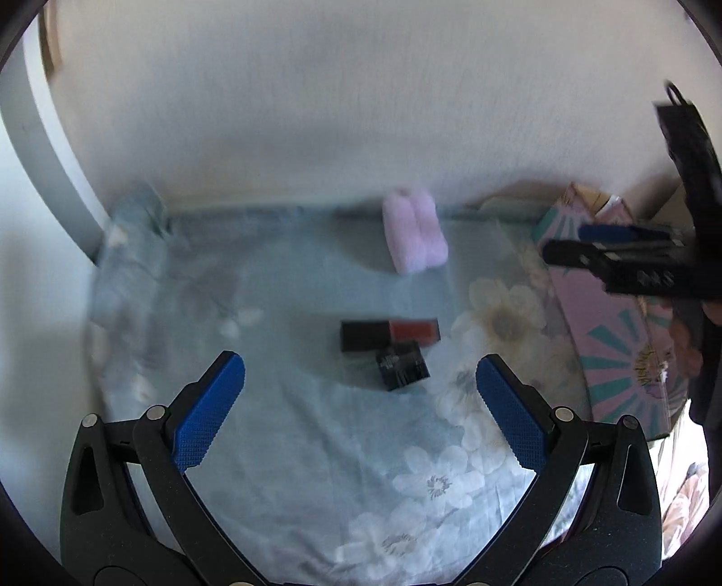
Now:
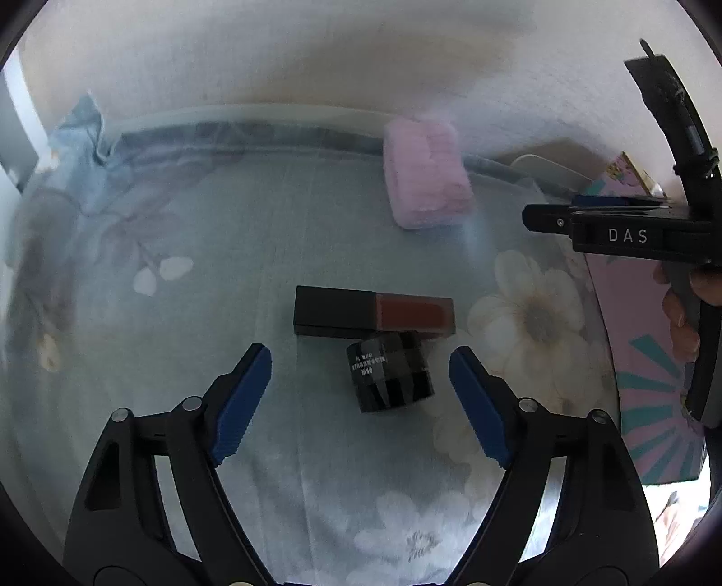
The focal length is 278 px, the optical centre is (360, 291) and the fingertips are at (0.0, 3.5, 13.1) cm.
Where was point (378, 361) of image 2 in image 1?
[395, 360]
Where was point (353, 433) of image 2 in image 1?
[383, 408]
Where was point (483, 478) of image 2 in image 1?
[474, 435]
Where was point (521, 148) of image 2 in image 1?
[486, 194]
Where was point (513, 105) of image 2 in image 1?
[477, 166]
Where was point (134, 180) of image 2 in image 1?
[193, 250]
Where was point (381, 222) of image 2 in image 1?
[385, 269]
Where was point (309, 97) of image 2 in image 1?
[328, 186]
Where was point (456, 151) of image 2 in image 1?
[434, 214]
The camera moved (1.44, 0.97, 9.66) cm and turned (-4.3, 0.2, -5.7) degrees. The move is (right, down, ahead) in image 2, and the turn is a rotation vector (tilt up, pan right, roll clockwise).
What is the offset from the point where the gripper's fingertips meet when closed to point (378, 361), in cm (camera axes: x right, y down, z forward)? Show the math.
Match in image 1: (395, 360)
Lens distortion: too large to triangulate
Estimated depth ≈ 12.7 cm
Right of the camera = (x − centre x) × depth ÷ focal length = (378 − 360) × 12.7 ÷ 278 = 0.8 cm
Down from the camera = (y − centre y) × depth ÷ focal length = (361 − 291) × 12.7 ÷ 278 = 3.2 cm
From the fingertips = (right, down, depth) − fingertips = (0.8, 3.2, 12.7) − (0.0, 3.5, 13.1) = (0.8, -0.3, -0.4) cm
Is that point where the fingertips would close? yes
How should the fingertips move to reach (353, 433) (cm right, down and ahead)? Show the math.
Match in image 1: (383, 408)
Lens distortion: small
Corrected for the turn = (383, 408) rotated by (4.3, -0.2, 5.7) degrees = (371, 386)
Parallax in y = 386 − 433 = -47 px
Pixels from centre = 386 − 291 = 95 px
Depth = (focal length × move down − pixels from centre × move ahead) ÷ parallax = (278 × 0.97 − 95 × 9.66) ÷ (-47) = (269.66 − 917.7) ÷ (-47) = -648.04 ÷ (-47) = 13.8 cm
Right of the camera ≈ -0.4 cm
Down from the camera ≈ 7.8 cm
From the fingertips = (right, down, depth) − fingertips = (-0.4, 7.8, 13.8) − (0.0, 3.5, 13.1) = (-0.4, 4.3, 0.7) cm
Is that point where the fingertips would close? no
